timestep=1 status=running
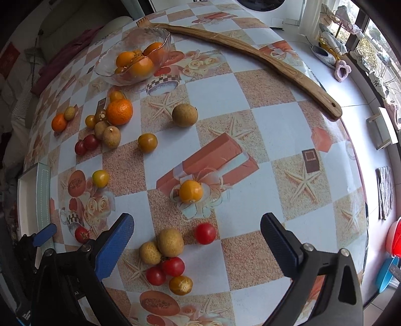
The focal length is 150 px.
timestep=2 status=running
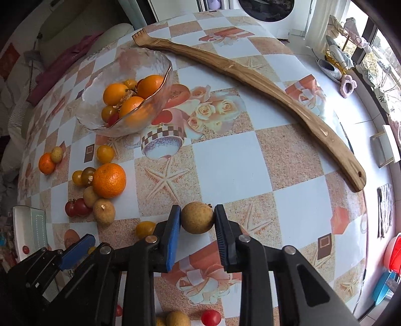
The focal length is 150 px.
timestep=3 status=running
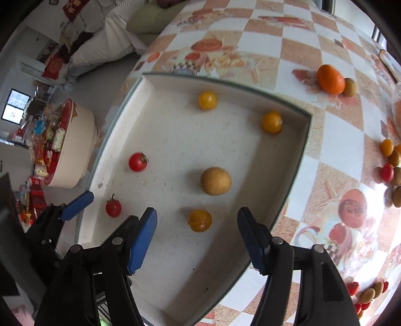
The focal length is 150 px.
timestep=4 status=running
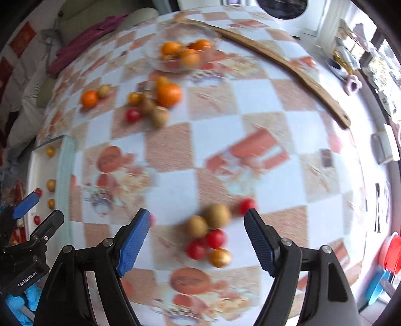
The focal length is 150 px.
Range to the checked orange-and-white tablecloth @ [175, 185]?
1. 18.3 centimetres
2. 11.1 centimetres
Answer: 1. 18.3 centimetres
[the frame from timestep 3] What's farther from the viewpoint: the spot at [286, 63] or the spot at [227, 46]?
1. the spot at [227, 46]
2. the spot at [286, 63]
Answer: 1. the spot at [227, 46]
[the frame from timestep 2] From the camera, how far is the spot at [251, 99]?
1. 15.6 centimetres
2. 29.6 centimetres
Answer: 1. 15.6 centimetres
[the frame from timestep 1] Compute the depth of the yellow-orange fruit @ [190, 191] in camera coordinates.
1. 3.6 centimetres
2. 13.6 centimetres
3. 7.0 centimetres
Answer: 2. 13.6 centimetres
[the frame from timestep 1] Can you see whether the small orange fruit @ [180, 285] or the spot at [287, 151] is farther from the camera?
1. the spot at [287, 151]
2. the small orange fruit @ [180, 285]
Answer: 1. the spot at [287, 151]
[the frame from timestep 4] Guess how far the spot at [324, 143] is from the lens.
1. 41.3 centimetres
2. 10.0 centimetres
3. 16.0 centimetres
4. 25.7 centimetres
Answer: 3. 16.0 centimetres
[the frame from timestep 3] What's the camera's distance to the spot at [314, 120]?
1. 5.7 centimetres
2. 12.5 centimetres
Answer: 2. 12.5 centimetres
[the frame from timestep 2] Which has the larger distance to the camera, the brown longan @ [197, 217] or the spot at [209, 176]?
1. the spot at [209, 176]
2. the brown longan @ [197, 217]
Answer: 1. the spot at [209, 176]
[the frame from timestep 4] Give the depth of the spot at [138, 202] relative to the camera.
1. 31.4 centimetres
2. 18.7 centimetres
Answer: 2. 18.7 centimetres
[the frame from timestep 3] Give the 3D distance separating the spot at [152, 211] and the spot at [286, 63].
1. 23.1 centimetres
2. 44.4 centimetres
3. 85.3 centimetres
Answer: 1. 23.1 centimetres
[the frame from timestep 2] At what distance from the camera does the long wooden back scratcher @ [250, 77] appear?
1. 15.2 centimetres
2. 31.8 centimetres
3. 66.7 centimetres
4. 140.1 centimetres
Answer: 1. 15.2 centimetres
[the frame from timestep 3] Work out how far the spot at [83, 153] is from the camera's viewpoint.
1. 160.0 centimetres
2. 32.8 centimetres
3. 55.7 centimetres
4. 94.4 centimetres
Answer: 4. 94.4 centimetres
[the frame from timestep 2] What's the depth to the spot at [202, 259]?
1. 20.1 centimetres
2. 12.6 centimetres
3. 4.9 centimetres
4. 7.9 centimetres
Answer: 2. 12.6 centimetres
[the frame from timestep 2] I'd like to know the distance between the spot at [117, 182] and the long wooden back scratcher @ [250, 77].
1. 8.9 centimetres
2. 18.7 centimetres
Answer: 2. 18.7 centimetres
